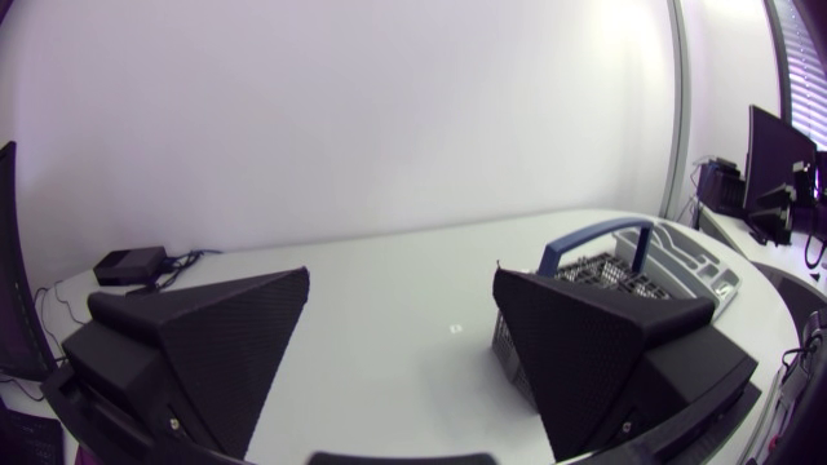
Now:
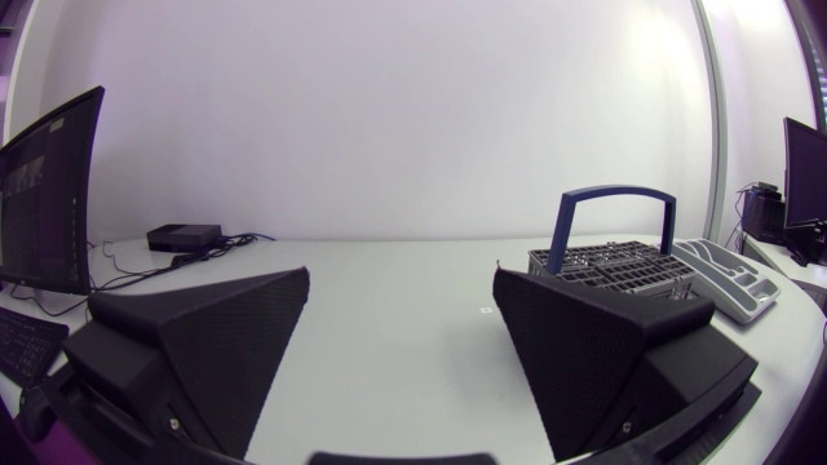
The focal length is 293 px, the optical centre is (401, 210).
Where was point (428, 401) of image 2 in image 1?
[421, 444]
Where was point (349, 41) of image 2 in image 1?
[281, 25]
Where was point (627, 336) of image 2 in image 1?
on the gripper
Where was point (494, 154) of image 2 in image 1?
[447, 140]
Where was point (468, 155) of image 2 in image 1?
[419, 144]
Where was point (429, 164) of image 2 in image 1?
[378, 157]
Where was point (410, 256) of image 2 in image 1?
[367, 261]
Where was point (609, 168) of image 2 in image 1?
[566, 146]
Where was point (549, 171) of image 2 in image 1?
[505, 153]
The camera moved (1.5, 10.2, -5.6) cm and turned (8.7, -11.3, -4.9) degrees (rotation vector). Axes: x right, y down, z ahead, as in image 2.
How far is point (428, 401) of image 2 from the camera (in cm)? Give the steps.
In image 1: (421, 444)
Lens distortion: too large to triangulate
Depth ≈ 25.8 cm
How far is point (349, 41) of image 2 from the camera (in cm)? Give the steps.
In image 1: (281, 25)
Lens distortion: too large to triangulate
Depth ≈ 68.6 cm
